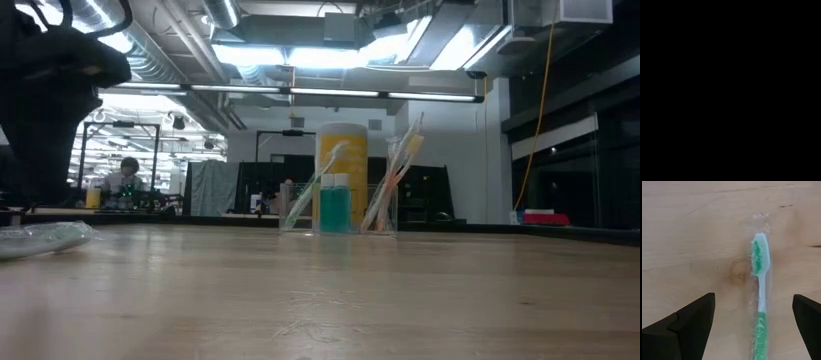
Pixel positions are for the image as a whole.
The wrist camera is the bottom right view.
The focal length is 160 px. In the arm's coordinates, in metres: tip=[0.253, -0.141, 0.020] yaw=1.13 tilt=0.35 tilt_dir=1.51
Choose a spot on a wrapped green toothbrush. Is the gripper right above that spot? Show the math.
Wrapped green toothbrush: at (759, 303)
Where the gripper would land: (739, 287)
Error right in the image ≈ 0.018 m
Error up in the image ≈ -0.016 m
Image right, in the arm's axes = (cos(yaw), sin(yaw)) = (cos(1.13), sin(1.13)) = (0.427, 0.904)
Image up, in the arm's axes = (-sin(yaw), cos(yaw)) = (-0.904, 0.427)
Move = error right × image right + error up × image up = 0.018 × (0.427, 0.904) + (-0.016) × (-0.904, 0.427) = (0.022, 0.009) m
Target = tip + move = (0.253, -0.141) + (0.022, 0.009) = (0.275, -0.132) m
Length of the move = √(0.022² + 0.009²) = 0.024 m
Lined up (within 0.02 m)? 0.024 ≥ 0.02, so no
